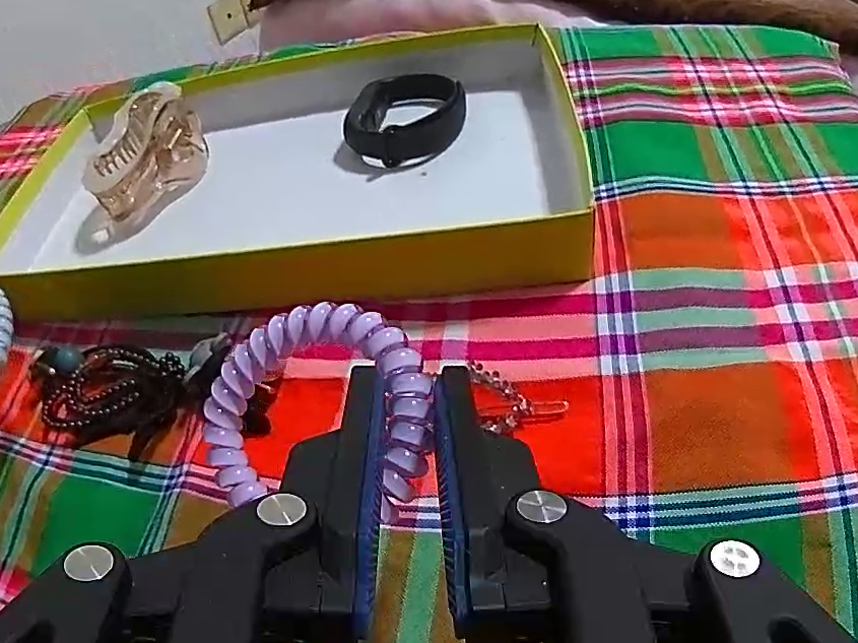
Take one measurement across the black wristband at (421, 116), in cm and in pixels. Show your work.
Real span ≈ 5.8 cm
Edge pixels: (345, 133), (466, 107)
Apparent span = sqrt((466 - 345)^2 + (133 - 107)^2) = 124 px
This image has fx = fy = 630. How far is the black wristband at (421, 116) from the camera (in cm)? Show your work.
Distance from the camera = focal length * real span / apparent span = 630 * 5.8 / 124 = 29.5 cm
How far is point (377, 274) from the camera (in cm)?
21.8
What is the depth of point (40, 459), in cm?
19.9
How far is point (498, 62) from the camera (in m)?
0.32
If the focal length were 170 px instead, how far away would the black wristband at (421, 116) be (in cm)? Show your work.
Distance from the camera = focal length * real span / apparent span = 170 * 5.8 / 124 = 8.0 cm
